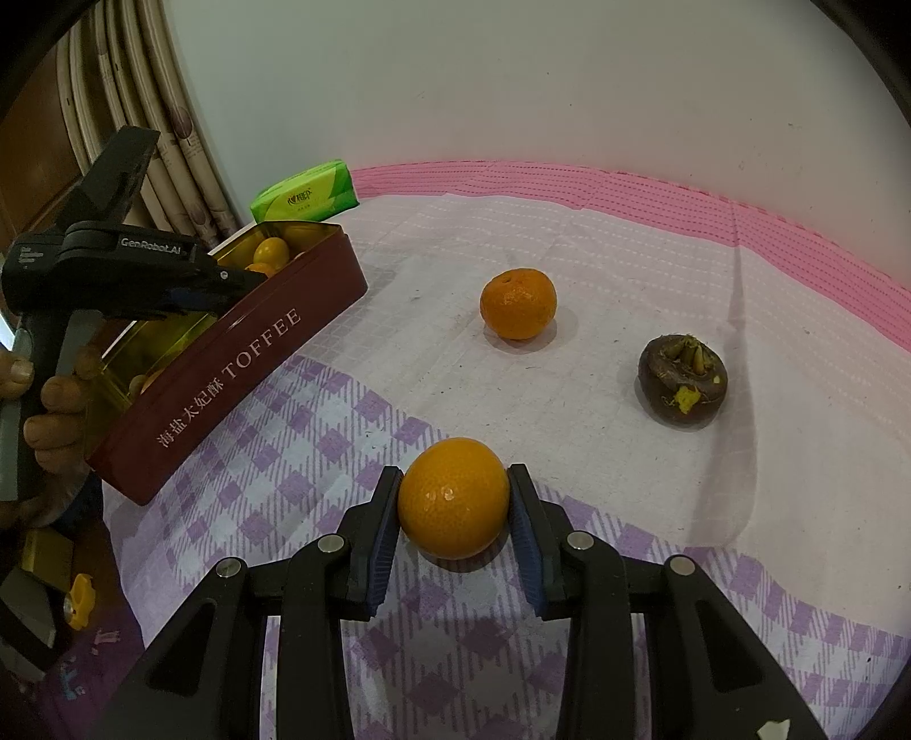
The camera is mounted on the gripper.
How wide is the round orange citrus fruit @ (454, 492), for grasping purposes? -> 3.3 cm
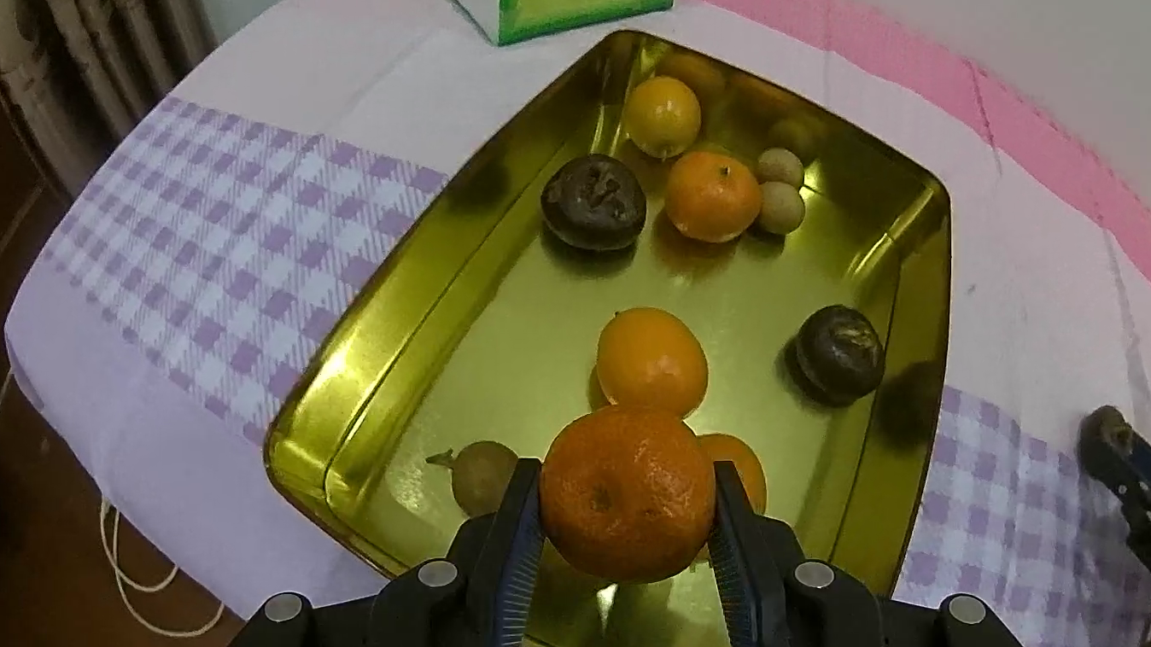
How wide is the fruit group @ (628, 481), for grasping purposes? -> 3.5 cm
